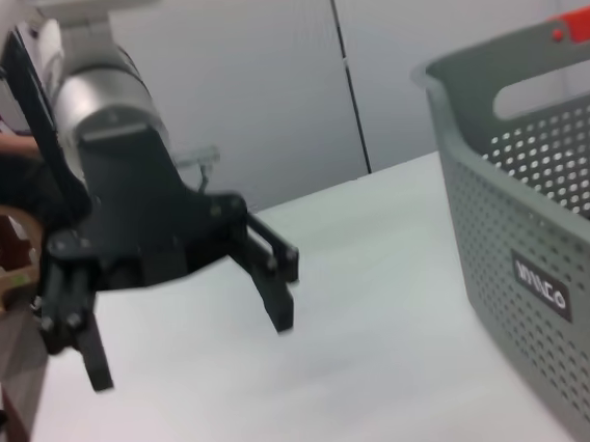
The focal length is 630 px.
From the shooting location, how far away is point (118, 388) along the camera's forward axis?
535 millimetres

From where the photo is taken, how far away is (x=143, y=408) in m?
0.503

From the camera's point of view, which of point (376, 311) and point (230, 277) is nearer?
point (376, 311)

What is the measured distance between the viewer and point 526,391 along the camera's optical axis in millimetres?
408

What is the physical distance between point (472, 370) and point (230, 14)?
568 millimetres

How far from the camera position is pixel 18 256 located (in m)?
2.577

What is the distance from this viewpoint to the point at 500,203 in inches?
13.77

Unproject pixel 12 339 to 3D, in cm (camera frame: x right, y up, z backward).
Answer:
(-102.6, -43.4, -230.5)

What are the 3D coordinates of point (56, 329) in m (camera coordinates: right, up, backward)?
(-0.115, -0.052, -0.304)

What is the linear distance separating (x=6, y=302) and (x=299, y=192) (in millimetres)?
2098

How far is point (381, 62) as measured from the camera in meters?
0.869

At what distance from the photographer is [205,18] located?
0.811 meters

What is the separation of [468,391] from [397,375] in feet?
0.178

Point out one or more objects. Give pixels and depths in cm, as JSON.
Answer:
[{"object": "bin", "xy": [540, 241], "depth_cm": 31.5}]

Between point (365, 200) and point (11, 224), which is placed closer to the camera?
point (365, 200)

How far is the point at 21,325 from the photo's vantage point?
2.390 metres

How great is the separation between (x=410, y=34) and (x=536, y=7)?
0.161 meters

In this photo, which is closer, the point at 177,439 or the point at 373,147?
the point at 177,439
